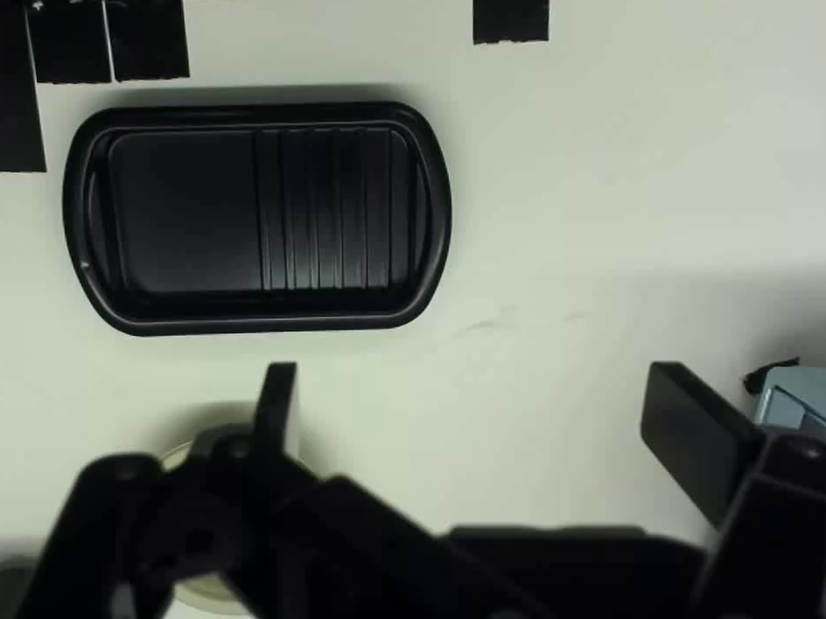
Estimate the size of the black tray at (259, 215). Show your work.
Actual span ≈ 25.5 cm
Opposite edges: (65, 223), (450, 214)
Apparent span = √((450 - 65)² + (223 - 214)²) = 385 px
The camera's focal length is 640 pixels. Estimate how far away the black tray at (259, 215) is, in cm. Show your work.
Distance = focal length · actual span / apparent span = 640 · 25.5 / 385 = 42.4 cm
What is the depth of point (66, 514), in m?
0.098
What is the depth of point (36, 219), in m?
0.447
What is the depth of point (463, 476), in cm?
52.0
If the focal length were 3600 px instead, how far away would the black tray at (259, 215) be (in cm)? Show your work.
Distance = focal length · actual span / apparent span = 3600 · 25.5 / 385 = 238.4 cm
